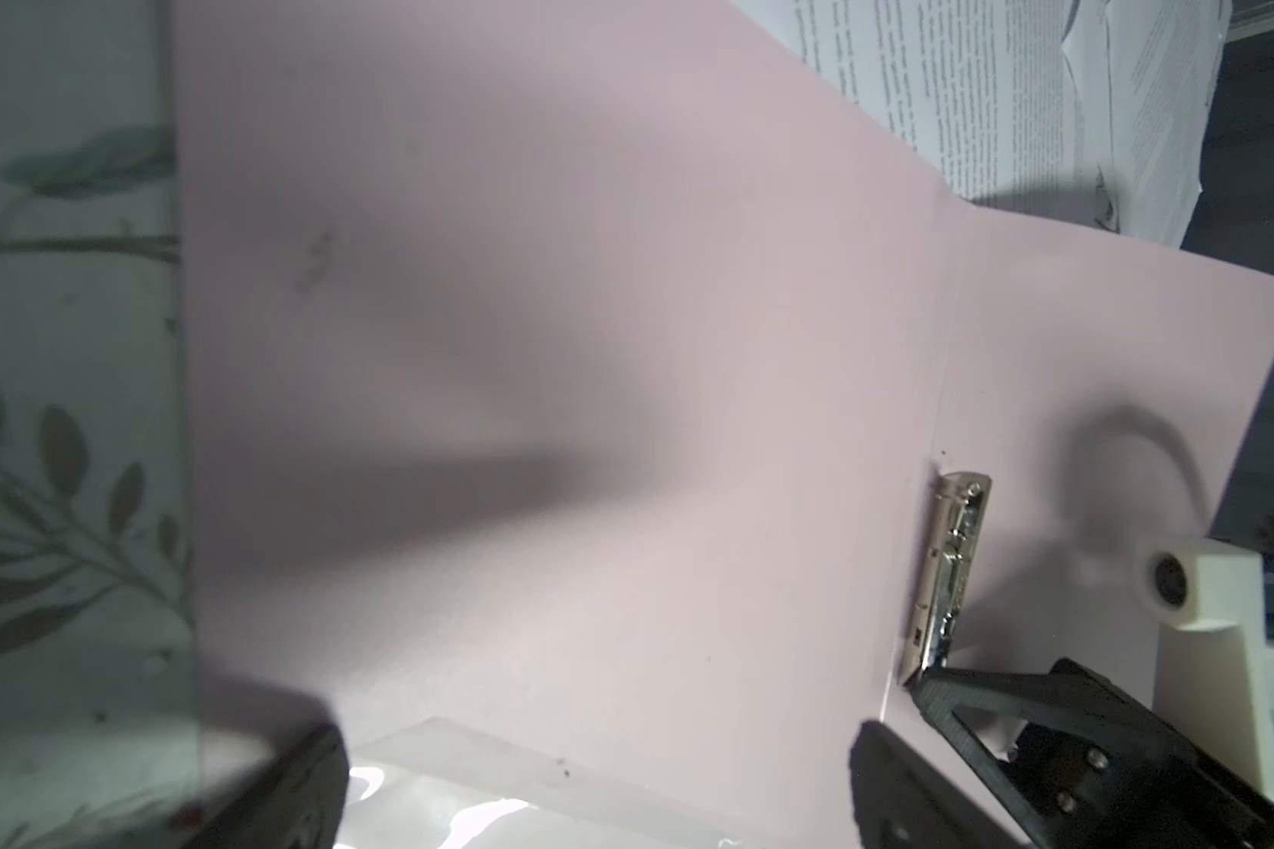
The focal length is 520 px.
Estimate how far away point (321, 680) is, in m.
0.092
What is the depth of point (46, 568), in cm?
6.9
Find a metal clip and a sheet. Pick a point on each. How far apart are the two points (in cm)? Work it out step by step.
Metal clip: at (964, 488), depth ≈ 21.6 cm
Sheet: at (587, 294), depth ≈ 11.0 cm
Gap in the image plane ≈ 16.2 cm
Depth gap = 21.6 - 11.0 = 10.6 cm
Total distance = √(gap in the image plane² + depth gap²) = √(16.2² + 10.6²) = 19.4 cm
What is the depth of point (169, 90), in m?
0.068
